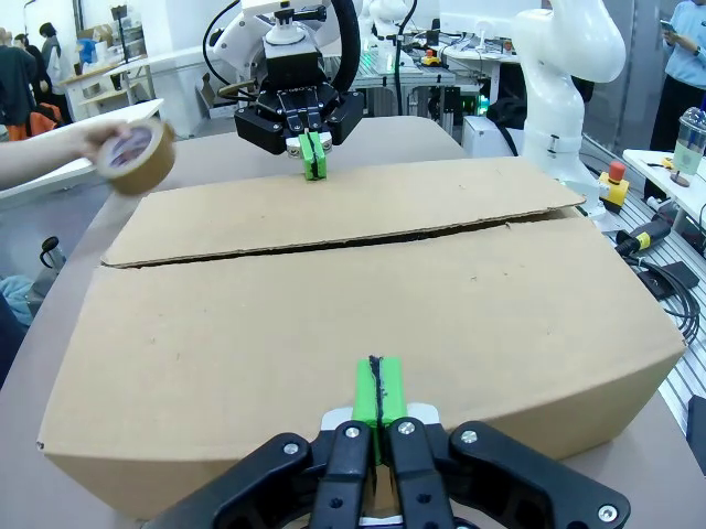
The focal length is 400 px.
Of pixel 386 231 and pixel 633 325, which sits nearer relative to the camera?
pixel 633 325

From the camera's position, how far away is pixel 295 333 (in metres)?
0.189

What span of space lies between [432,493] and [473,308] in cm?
13.1

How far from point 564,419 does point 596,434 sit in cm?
6.8

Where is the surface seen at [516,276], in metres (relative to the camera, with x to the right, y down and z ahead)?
(0.095, 0.004, 0.216)

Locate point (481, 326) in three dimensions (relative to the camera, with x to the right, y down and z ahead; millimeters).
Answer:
(63, 28, 187)

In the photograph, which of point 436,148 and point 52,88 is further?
point 52,88

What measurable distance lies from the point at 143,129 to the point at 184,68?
332.6 cm

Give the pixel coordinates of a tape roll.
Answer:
(139, 157)

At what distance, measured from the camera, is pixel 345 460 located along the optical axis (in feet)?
0.300

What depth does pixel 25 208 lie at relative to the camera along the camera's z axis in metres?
2.550

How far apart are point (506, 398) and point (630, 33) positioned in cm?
363.1

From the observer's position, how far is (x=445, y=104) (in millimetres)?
2099

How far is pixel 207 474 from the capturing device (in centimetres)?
14.6

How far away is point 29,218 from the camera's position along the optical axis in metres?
2.397

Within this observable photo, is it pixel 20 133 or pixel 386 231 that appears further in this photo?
pixel 20 133

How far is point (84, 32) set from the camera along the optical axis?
12.273 feet

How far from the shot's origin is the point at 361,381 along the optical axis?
0.131m
